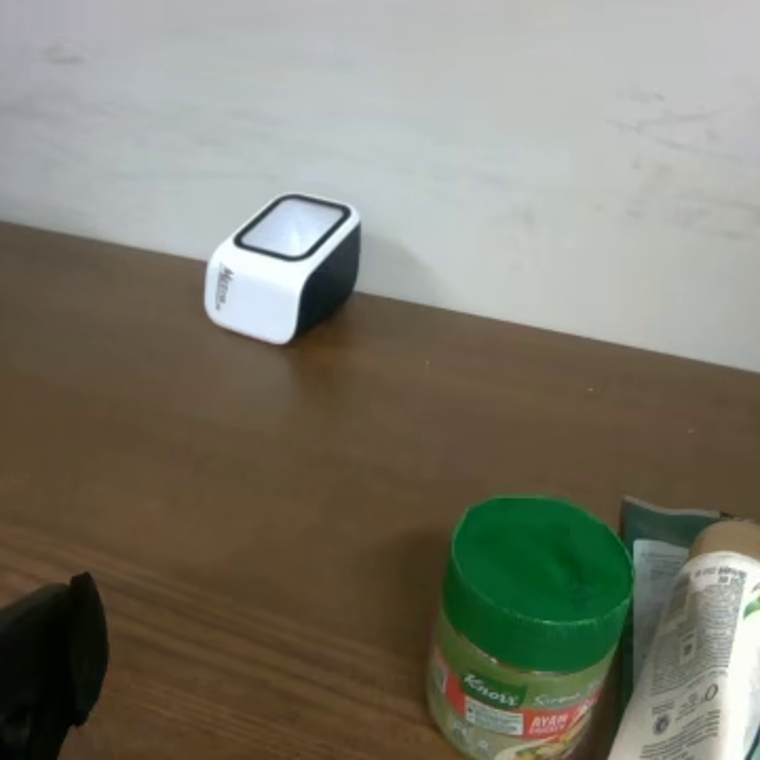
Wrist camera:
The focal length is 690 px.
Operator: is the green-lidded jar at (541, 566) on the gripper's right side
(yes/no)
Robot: Yes.
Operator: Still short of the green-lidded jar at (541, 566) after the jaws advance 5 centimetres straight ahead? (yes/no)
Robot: Yes.
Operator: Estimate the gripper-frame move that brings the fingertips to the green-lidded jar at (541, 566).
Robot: 3.8 centimetres to the right, then 8.6 centimetres down, then 11.6 centimetres forward.
